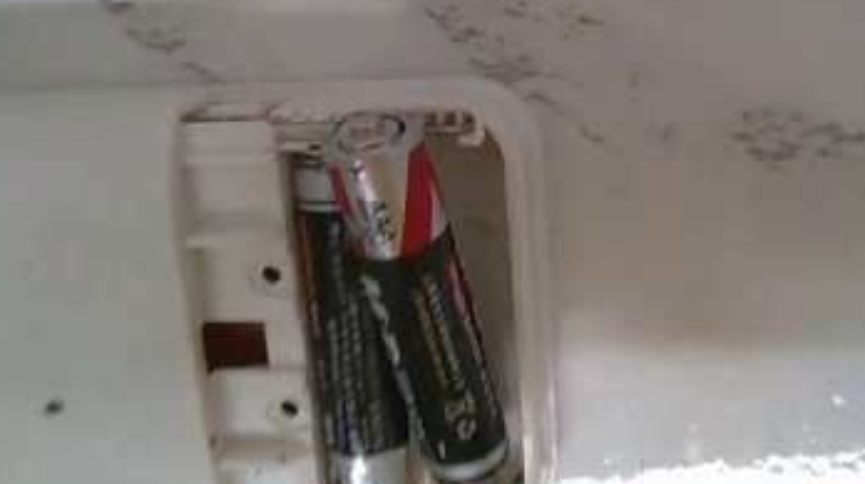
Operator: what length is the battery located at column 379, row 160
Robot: It's 4.1 centimetres long.
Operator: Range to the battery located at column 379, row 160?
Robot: Estimated at 9.3 centimetres.
